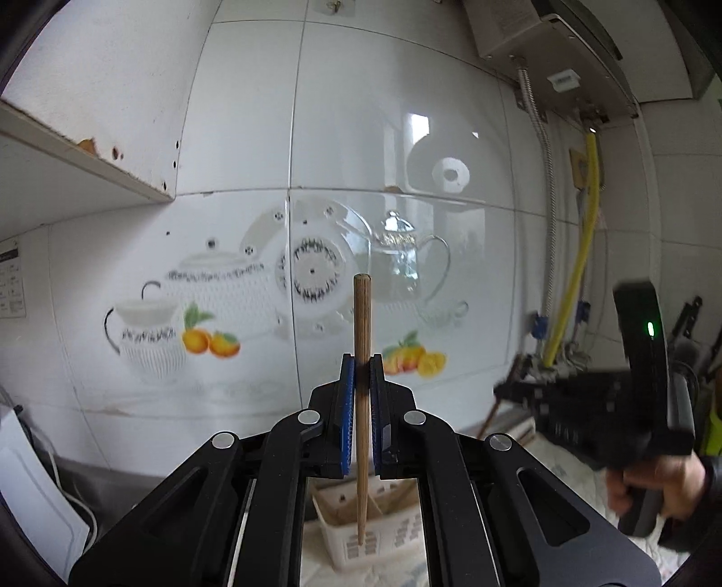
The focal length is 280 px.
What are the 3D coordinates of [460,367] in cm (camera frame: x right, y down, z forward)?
(14.1, 11.0, 38.0)

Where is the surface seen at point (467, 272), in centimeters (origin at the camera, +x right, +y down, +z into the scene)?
(13.9, -2.6, 35.7)

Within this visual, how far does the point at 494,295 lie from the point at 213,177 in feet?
1.298

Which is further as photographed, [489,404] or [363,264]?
[489,404]

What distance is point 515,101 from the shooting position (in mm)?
354

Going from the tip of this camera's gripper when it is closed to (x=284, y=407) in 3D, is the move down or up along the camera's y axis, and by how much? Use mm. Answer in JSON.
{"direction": "down", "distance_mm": 101}

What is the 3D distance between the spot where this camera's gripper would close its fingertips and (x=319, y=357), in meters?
0.184

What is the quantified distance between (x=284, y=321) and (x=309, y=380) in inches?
3.00

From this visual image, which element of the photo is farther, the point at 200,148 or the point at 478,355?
the point at 478,355

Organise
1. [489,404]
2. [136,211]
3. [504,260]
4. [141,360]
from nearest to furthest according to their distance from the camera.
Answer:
[136,211] → [141,360] → [504,260] → [489,404]

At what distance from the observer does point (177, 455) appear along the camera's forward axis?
0.841 feet

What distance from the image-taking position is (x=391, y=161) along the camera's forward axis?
29.8cm

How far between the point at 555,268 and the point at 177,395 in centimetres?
62.3

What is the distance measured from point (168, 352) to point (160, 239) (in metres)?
0.122

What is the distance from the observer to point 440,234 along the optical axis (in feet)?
1.097

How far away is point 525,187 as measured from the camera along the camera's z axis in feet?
1.246

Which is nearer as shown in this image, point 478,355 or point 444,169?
point 444,169

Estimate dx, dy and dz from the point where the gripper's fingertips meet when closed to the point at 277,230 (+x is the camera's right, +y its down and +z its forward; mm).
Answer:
(-88, -98, 138)

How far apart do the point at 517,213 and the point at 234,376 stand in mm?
452

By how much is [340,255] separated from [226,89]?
23.8cm

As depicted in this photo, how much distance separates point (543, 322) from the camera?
1.266 feet

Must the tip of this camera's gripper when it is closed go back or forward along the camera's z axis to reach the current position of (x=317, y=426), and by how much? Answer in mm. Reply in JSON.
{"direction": "back", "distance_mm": 60}

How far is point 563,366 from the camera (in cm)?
48.1

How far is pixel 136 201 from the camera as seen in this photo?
0.186 meters

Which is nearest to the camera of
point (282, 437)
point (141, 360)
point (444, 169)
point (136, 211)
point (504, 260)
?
point (282, 437)

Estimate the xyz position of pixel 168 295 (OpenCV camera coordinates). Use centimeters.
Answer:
(-20.4, 0.4, 23.7)

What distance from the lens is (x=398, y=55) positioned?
0.906 ft
